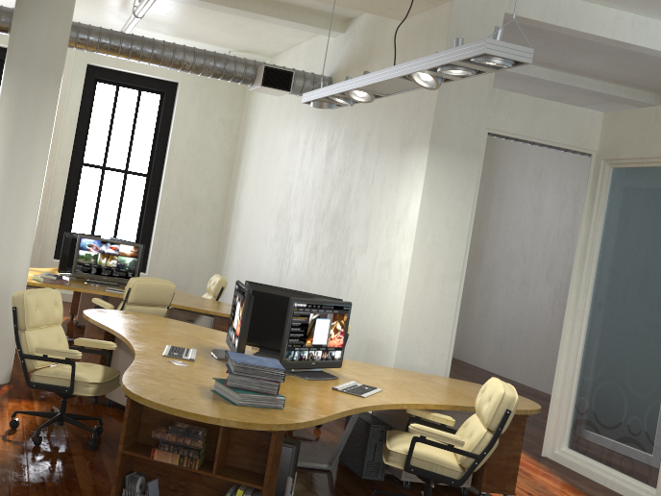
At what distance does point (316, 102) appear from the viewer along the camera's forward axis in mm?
7354

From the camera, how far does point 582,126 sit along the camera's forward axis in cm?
873

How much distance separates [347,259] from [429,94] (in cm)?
212

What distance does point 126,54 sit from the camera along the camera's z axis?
9.79 m

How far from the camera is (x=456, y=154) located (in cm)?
825

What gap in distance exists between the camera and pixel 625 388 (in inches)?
321

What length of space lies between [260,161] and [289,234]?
215cm

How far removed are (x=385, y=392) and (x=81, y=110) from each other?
9.37 m

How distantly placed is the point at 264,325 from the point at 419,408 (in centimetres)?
145

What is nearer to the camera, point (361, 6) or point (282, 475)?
point (282, 475)

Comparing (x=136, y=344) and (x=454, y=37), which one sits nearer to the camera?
(x=136, y=344)

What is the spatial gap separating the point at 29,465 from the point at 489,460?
3.37 meters

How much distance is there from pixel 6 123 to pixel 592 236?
18.5 ft

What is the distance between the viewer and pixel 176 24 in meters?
12.0

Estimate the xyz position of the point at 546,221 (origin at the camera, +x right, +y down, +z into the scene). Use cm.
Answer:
(338, -44, 1433)

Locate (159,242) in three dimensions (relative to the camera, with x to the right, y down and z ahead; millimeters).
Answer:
(-2875, -81, 14172)

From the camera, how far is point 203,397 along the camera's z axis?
4770 mm

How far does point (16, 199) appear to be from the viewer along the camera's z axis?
7.05 meters

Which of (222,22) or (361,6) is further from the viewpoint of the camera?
(222,22)

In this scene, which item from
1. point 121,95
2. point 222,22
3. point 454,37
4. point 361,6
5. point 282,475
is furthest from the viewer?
point 121,95

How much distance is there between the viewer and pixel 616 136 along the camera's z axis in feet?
28.2

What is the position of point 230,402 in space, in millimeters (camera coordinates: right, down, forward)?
(-565, 861, 4781)

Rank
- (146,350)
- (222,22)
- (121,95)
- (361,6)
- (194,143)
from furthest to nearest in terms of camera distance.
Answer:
1. (121,95)
2. (194,143)
3. (222,22)
4. (361,6)
5. (146,350)
